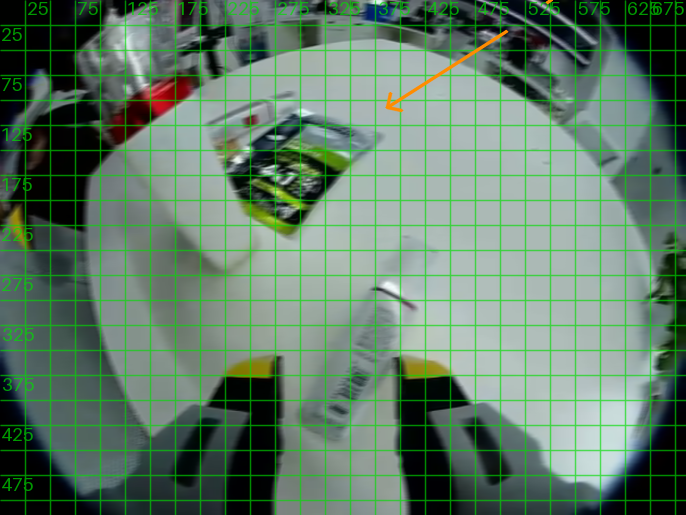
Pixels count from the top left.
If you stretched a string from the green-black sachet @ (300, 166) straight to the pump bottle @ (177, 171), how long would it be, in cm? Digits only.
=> 13.2
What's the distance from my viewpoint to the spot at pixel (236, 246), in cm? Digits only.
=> 13.6
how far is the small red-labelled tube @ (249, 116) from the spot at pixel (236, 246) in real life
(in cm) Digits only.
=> 17.6
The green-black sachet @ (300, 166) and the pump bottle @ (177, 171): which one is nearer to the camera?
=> pump bottle
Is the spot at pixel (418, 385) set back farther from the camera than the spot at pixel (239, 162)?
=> No.
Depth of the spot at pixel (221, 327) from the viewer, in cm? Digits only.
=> 13.2
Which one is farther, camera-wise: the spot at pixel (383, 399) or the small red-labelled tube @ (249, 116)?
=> small red-labelled tube @ (249, 116)
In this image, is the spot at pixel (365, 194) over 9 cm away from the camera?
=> Yes.
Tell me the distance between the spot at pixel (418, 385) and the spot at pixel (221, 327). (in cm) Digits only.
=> 12.4
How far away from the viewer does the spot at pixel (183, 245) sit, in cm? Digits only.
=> 16.0
